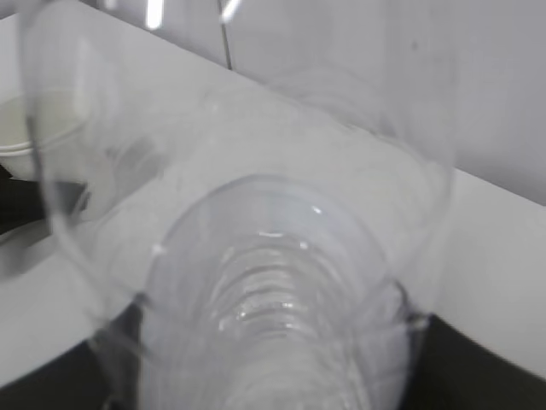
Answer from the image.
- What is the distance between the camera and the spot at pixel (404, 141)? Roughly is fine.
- 36 centimetres
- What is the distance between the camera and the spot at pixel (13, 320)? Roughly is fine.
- 29 centimetres
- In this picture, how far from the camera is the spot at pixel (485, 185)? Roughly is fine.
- 34 centimetres
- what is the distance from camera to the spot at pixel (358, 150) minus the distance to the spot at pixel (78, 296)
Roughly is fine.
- 6 centimetres
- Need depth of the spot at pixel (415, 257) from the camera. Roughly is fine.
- 30 centimetres
